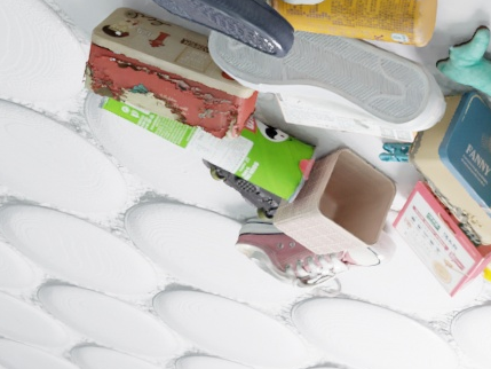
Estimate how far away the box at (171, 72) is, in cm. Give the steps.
Edges: (91, 41), (257, 100)
Physical span across the view ≈ 17.9 cm
Span in pixels = √((257 - 91)² + (100 - 41)²) = 176 px
Focal length ≈ 1050 px
Distance = focal length × physical span / span in pixels = 1050 × 17.9 / 176 = 106.8 cm
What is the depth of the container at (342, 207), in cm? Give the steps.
Edges: (371, 164), (310, 251)
Physical span across the view ≈ 12.3 cm
Span in pixels = √((371 - 310)² + (251 - 164)²) = 106 px
Distance = focal length × physical span / span in pixels = 1050 × 12.3 / 106 = 121.8 cm
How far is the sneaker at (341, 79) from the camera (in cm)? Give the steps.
Edges: (212, 59), (444, 95)
Physical span across the view ≈ 22.5 cm
Span in pixels = √((444 - 212)² + (95 - 59)²) = 235 px
Distance = focal length × physical span / span in pixels = 1050 × 22.5 / 235 = 100.5 cm
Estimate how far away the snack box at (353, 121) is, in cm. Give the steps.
Edges: (278, 106), (413, 139)
Physical span across the view ≈ 14.5 cm
Span in pixels = √((413 - 278)² + (139 - 106)²) = 139 px
Distance = focal length × physical span / span in pixels = 1050 × 14.5 / 139 = 109.5 cm
